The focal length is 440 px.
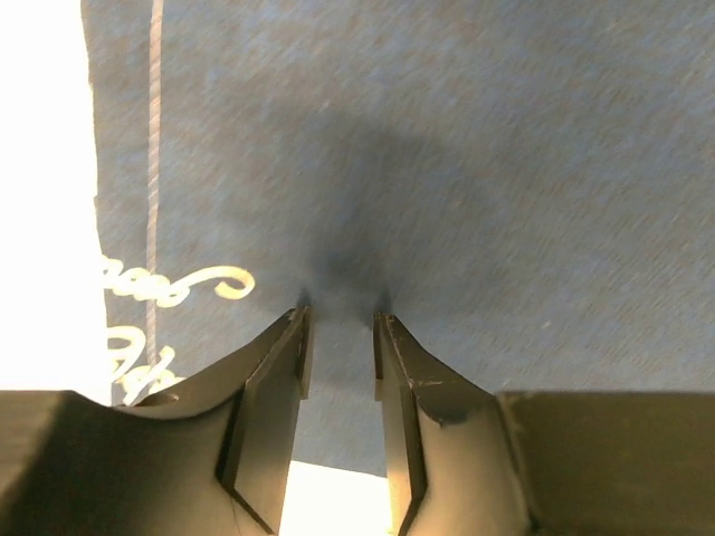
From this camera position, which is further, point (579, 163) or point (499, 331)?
point (499, 331)

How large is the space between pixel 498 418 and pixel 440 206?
9.6 cm

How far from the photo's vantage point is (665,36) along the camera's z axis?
0.097 meters

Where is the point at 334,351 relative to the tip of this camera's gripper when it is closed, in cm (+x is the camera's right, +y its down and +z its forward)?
(-0.2, 1.3, 1.2)

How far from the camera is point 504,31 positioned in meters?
0.099

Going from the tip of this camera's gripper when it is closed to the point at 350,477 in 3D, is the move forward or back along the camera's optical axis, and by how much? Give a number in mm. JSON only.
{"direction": "forward", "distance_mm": 67}

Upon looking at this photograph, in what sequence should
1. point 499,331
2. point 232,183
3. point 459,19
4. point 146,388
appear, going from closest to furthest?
point 459,19 → point 232,183 → point 499,331 → point 146,388

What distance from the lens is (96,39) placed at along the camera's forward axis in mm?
108

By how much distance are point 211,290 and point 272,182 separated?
0.048 m

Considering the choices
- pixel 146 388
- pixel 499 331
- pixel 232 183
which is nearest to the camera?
pixel 232 183

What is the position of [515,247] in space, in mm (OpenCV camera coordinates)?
(47, -7, 131)

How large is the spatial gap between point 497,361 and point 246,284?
0.093 meters

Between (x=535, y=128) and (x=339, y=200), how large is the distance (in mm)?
55

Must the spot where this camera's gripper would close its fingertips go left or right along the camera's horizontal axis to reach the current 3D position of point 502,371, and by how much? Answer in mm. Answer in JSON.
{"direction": "right", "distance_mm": 59}

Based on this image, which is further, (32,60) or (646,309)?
(646,309)

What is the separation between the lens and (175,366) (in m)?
0.175

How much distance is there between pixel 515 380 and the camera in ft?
0.536

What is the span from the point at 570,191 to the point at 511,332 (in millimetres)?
53

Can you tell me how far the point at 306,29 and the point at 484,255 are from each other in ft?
0.259

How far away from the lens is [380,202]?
0.126m

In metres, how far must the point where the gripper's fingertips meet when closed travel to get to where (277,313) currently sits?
0.022

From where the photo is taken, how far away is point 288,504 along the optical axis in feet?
0.766

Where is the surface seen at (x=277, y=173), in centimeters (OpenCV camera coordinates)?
(-2.2, -2.8, 12.3)

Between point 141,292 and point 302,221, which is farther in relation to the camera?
point 141,292

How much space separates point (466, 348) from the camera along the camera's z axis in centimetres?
15.6

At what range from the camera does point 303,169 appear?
122 millimetres

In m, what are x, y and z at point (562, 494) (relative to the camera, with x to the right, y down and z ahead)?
(0.014, 0.015, 0.029)
